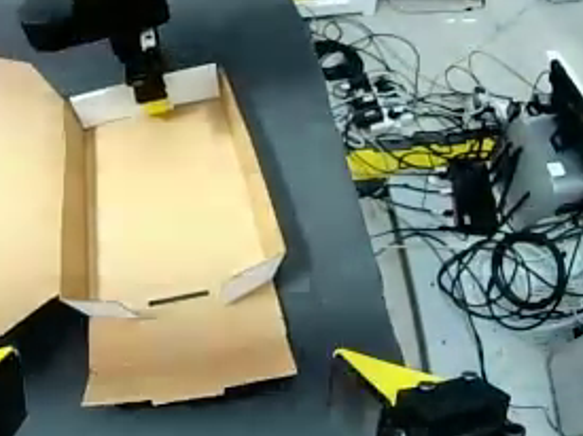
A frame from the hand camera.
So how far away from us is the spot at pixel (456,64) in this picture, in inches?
62.1 inches

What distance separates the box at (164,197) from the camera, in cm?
35.1 centimetres

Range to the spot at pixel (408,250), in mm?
1089 millimetres

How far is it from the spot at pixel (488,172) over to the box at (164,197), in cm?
106.5 centimetres

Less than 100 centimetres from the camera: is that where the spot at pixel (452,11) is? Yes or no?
No

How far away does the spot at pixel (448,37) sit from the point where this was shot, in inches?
65.3 inches

